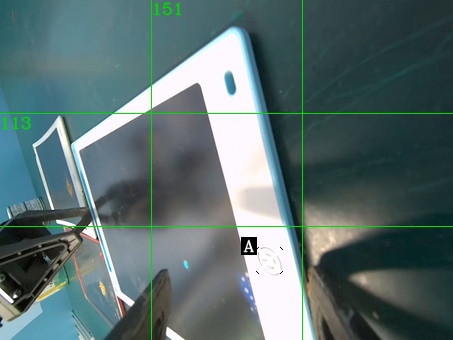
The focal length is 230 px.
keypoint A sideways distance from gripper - Right 1.6 cm
